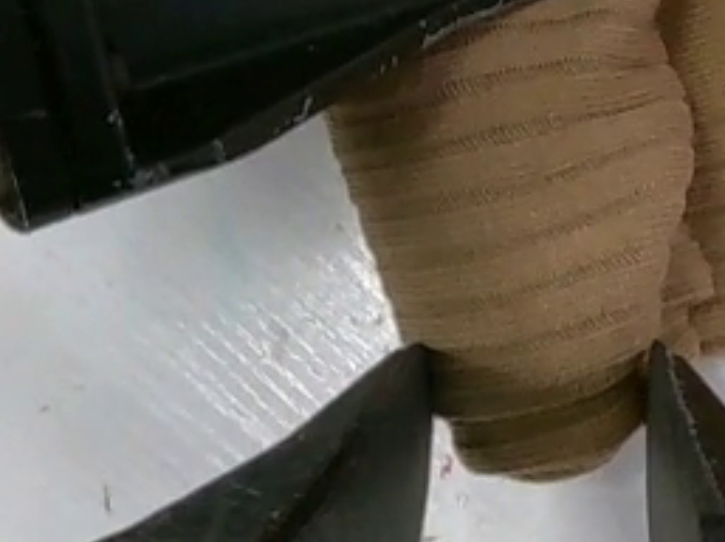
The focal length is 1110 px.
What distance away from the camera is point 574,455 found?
155mm

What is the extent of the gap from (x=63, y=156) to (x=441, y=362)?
69 mm

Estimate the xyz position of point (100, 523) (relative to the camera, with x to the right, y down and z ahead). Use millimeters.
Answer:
(-46, 45, 212)

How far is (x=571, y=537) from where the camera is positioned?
0.578 feet

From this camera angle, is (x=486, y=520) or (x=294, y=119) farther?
(x=486, y=520)

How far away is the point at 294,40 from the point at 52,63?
0.108 feet

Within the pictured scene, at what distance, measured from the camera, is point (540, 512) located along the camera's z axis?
0.178 metres

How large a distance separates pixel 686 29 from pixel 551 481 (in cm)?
6.8

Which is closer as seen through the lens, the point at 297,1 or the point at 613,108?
the point at 297,1

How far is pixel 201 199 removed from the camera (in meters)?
0.197

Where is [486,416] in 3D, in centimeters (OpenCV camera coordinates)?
(1.7, 2.0, 15.4)

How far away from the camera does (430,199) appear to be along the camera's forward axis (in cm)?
14.5

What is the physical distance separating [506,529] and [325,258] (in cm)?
5.4

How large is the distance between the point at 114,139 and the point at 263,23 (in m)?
0.025

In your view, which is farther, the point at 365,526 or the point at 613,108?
the point at 613,108

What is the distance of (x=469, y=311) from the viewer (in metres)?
0.147

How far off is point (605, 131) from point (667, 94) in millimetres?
13

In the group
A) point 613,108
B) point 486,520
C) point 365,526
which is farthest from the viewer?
point 486,520

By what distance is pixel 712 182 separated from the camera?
15.4cm

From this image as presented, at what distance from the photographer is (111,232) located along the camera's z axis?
0.205 meters

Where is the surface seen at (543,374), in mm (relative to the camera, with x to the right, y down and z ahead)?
(24, 14, 148)

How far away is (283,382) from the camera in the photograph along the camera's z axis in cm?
19.4

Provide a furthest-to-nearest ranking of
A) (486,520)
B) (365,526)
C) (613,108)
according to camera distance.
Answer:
(486,520), (613,108), (365,526)
